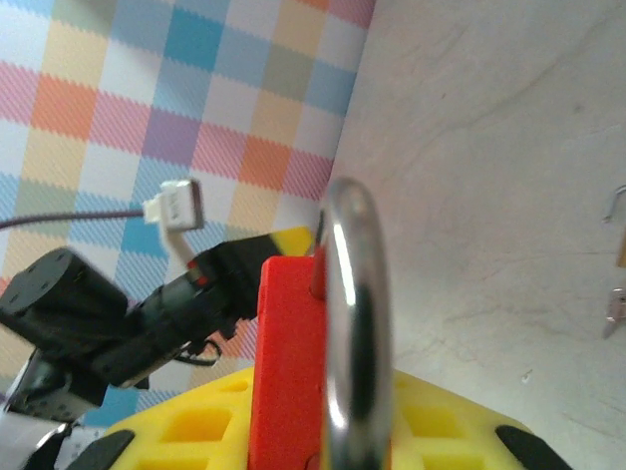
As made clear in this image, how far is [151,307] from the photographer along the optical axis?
30.9 centimetres

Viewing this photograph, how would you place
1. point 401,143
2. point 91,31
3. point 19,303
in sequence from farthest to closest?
1. point 91,31
2. point 401,143
3. point 19,303

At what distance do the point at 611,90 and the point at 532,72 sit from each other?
0.078 metres

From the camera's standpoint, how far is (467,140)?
0.379m

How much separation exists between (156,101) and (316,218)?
36.5cm

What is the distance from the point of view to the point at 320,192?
790 millimetres

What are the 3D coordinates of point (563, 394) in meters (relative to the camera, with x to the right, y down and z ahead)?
(0.151, 0.096, 0.236)

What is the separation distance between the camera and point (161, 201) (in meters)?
0.304

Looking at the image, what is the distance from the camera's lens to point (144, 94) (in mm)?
677

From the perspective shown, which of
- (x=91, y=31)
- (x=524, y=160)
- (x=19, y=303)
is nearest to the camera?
(x=19, y=303)

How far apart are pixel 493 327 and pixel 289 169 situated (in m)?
0.540

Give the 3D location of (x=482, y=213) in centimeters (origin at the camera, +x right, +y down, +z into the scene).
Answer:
(14.5, -1.9, 33.6)

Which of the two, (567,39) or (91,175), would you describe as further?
(91,175)

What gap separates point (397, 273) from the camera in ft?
1.459

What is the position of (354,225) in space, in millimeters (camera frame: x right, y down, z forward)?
(5, -1, 49)

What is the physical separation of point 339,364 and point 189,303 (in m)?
0.277

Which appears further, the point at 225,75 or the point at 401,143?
the point at 225,75

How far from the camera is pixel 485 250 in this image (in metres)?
0.324

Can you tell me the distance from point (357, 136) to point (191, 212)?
1.360 feet

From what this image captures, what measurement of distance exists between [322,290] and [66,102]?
75.3 centimetres

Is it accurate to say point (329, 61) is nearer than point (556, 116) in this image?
No

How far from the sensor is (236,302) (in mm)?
307

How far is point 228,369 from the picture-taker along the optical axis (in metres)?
0.790
